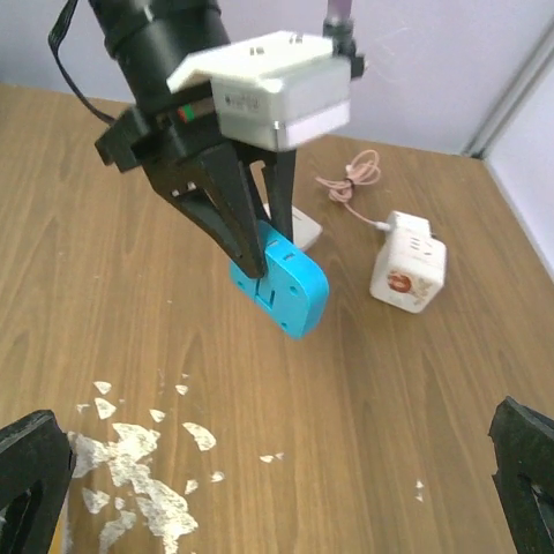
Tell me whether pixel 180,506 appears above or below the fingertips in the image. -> below
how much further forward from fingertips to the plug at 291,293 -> 0.146 m
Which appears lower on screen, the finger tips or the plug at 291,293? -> the finger tips
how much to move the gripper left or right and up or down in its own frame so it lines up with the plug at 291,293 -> 0.006 m right; 0.045 m down
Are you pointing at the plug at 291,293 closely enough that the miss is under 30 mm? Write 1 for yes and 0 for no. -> 0
